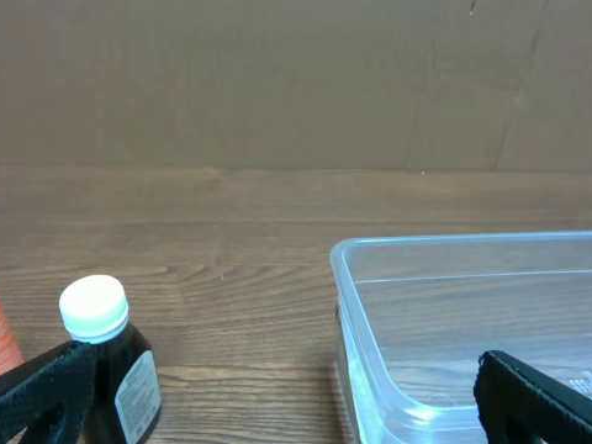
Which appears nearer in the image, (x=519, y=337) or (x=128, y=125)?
(x=519, y=337)

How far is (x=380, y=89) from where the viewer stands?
1.873 ft

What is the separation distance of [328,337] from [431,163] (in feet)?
1.333

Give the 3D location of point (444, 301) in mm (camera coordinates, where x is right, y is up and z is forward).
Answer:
(108, -58, 296)

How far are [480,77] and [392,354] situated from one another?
0.445 meters

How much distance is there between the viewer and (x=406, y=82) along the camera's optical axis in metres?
0.568

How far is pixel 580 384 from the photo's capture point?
0.296m

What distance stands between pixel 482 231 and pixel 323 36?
0.320 meters

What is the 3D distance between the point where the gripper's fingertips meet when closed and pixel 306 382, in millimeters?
206

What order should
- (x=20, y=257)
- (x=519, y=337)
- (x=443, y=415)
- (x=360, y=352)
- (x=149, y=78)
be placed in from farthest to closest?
(x=149, y=78) > (x=20, y=257) > (x=519, y=337) > (x=360, y=352) > (x=443, y=415)

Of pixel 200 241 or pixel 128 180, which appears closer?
pixel 200 241

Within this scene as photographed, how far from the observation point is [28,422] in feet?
0.232

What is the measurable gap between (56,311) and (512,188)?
592mm

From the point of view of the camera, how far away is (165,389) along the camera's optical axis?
0.895 ft

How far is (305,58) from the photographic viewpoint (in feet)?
1.780

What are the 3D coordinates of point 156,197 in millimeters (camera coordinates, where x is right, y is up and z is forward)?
(-183, 31, 517)

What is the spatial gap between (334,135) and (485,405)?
53.5cm

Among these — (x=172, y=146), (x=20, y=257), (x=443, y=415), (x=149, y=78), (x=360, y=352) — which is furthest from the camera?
(x=172, y=146)

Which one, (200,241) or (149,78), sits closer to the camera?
(200,241)

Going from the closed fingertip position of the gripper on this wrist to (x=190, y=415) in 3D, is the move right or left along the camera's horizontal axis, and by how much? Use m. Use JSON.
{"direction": "left", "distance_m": 0.065}

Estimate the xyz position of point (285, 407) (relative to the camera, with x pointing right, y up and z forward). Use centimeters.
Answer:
(-0.7, -12.4, 26.6)

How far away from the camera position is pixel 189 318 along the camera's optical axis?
1.092 feet

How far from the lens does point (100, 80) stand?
0.537 meters

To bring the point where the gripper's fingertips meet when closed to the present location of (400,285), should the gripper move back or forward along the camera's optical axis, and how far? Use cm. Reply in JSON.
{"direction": "forward", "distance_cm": 18.8}

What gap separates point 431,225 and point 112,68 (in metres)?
0.463

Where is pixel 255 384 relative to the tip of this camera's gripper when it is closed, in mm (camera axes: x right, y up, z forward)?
(-25, -81, 186)

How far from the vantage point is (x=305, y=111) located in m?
0.580
